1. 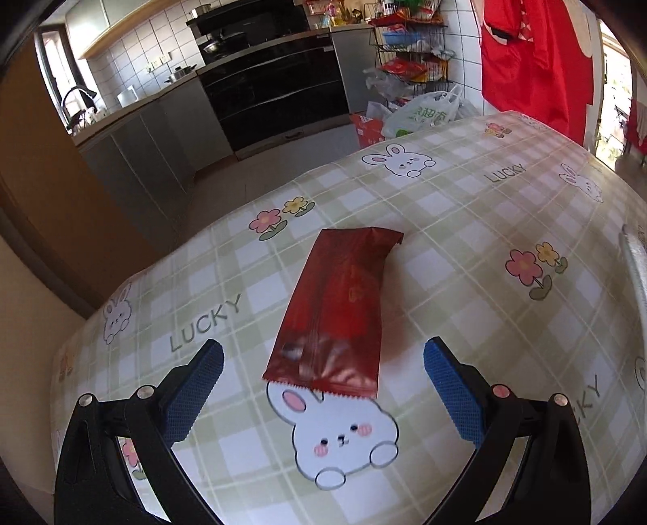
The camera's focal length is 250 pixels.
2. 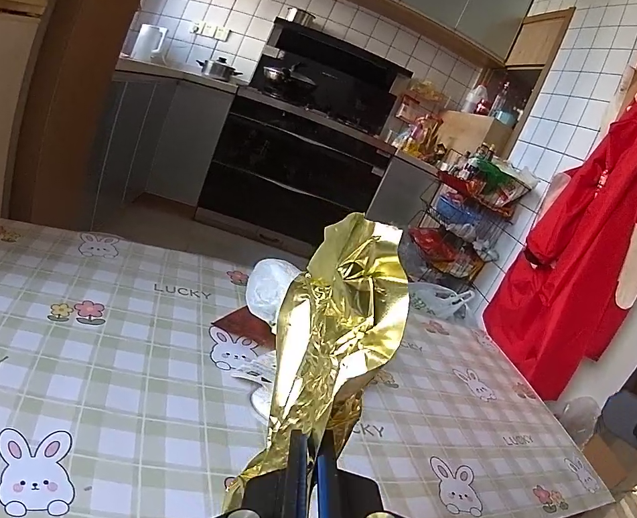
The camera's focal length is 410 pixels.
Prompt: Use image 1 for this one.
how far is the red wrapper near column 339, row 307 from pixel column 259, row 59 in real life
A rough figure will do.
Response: Around 173 centimetres, point to point.

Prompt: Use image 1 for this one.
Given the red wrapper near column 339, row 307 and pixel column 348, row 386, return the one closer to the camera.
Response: Pixel column 348, row 386 is nearer the lens.

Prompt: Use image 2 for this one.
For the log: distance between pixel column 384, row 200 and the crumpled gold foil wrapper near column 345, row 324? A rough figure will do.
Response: They're about 221 centimetres apart.

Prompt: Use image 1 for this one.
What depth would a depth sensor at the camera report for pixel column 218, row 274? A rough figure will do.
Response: Roughly 25 centimetres from the viewpoint.

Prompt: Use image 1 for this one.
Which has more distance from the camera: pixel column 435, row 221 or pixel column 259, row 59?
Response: Pixel column 259, row 59 is further away.

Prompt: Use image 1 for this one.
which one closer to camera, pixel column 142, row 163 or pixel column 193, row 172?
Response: That's pixel column 142, row 163.

